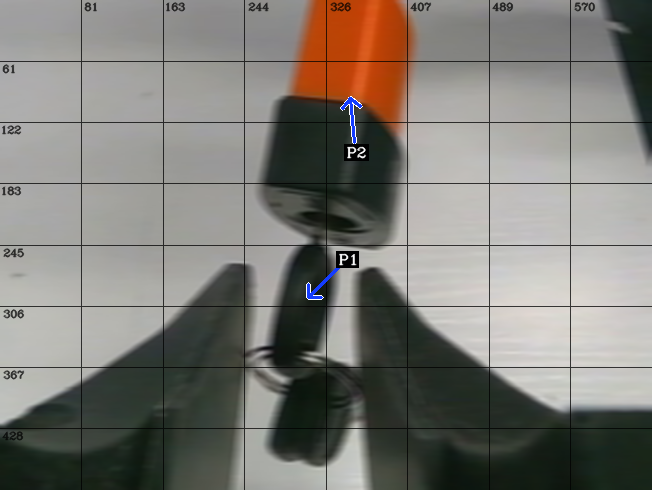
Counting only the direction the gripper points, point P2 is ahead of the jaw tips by 0.7 centimeters.
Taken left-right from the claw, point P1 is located 0.2 centimeters right.
